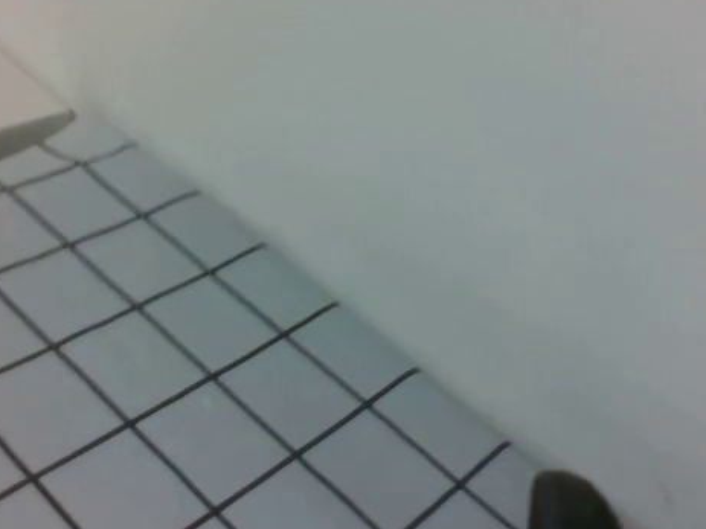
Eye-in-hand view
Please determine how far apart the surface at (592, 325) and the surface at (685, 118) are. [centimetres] Around 8.0 cm, point to point.
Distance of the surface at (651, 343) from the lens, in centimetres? It's 30.6 cm away.
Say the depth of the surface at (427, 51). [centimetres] Somewhere near 32.4 cm.
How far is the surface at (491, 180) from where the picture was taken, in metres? Roughly 0.325 m from the viewpoint.
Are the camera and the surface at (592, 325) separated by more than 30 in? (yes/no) no
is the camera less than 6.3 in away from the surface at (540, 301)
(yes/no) no
